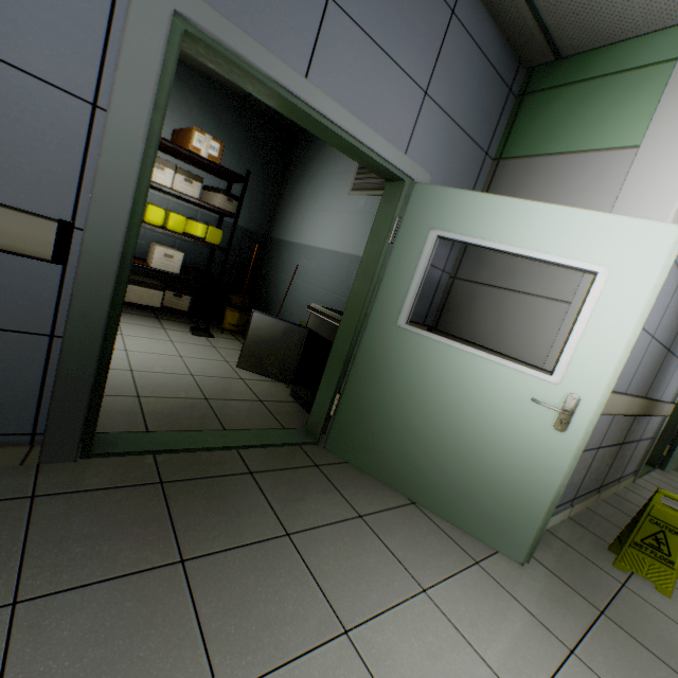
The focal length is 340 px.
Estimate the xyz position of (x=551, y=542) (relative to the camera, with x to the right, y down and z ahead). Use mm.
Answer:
(1503, 1443, 2398)

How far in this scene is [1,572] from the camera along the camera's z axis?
113 centimetres

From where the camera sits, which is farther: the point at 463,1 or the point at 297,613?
the point at 463,1

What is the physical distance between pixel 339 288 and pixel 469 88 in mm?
2215

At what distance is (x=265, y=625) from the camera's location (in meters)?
1.24

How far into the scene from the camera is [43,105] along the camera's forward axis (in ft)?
4.19

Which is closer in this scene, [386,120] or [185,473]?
[185,473]

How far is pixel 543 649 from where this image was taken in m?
1.52

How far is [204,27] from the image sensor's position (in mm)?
1454

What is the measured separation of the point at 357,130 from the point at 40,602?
2.51 metres

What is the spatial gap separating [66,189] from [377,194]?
2.99 meters

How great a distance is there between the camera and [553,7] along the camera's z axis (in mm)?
2125

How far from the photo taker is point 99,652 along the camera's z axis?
3.33 feet

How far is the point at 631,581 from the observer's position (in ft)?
7.42

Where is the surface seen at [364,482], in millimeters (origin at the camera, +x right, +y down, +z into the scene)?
(182, 1006, 2377)

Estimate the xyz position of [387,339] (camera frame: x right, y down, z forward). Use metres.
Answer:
(0.34, 0.00, 2.37)

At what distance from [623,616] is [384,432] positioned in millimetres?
1637

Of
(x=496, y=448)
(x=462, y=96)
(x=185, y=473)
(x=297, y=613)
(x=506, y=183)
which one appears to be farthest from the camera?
(x=506, y=183)

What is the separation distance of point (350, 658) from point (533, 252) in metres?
2.11

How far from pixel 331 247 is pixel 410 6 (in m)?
2.51

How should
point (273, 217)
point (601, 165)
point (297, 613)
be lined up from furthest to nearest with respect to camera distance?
point (273, 217) → point (601, 165) → point (297, 613)

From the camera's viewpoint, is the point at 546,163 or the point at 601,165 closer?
the point at 601,165

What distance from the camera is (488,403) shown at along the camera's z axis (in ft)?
6.82
